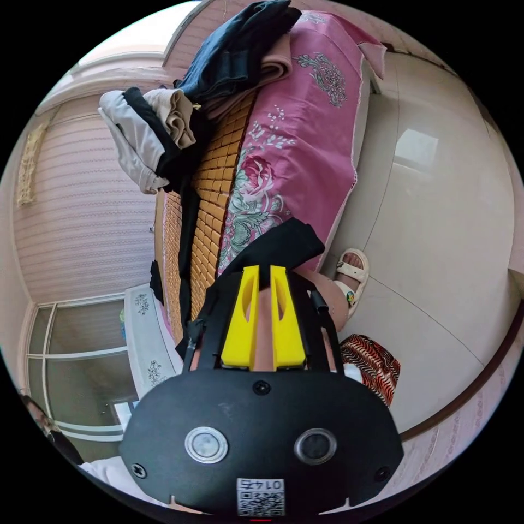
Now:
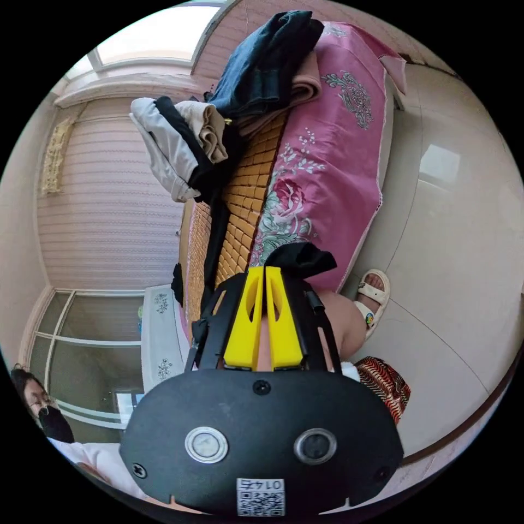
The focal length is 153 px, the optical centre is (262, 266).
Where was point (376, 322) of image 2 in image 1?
[358, 300]
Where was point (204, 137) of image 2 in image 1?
[171, 123]
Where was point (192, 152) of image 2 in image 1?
[159, 139]
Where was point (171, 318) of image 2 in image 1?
[153, 318]
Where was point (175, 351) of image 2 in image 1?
[162, 351]
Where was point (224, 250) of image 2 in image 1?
[196, 238]
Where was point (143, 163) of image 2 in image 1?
[113, 160]
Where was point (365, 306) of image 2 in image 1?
[345, 285]
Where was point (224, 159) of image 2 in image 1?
[192, 144]
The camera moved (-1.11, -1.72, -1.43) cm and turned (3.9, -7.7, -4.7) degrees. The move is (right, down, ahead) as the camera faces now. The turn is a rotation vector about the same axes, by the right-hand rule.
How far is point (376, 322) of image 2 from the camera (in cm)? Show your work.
In image 1: (358, 300)
Lens distortion: too large to triangulate
Depth by eye ≈ 62.6 cm
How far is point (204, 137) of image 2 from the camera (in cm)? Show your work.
In image 1: (171, 123)
Lens distortion: too large to triangulate
Depth by eye ≈ 32.2 cm
